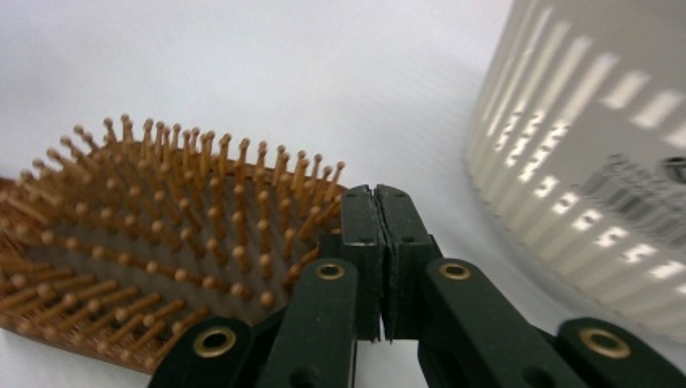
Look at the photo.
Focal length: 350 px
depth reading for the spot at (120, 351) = 8.5cm
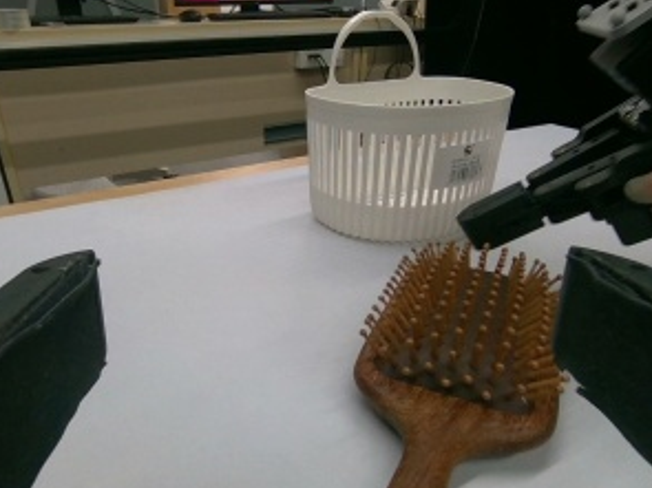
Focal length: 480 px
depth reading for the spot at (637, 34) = 22.6cm
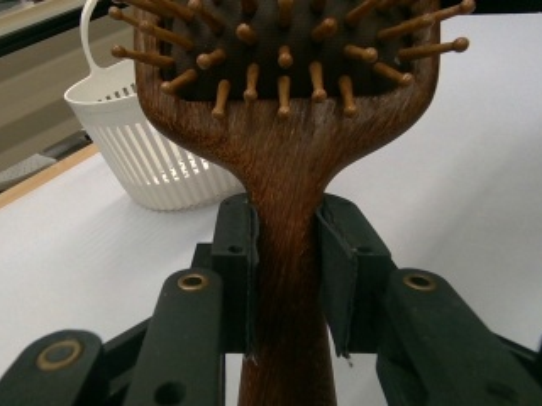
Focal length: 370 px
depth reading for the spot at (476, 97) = 32.7cm
